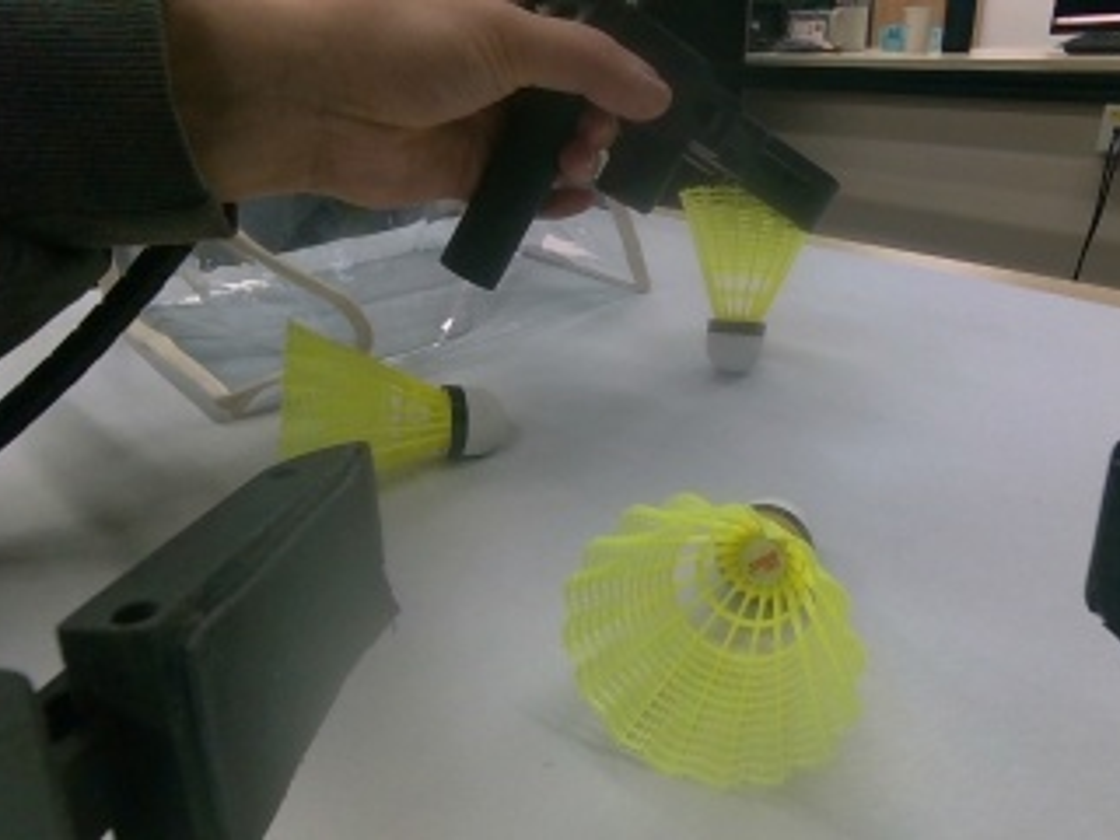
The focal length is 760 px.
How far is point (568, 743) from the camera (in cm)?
17.3
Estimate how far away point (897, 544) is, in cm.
23.6
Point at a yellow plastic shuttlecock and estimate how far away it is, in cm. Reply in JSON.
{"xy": [712, 642], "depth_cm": 19.1}
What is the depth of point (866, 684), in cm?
18.7
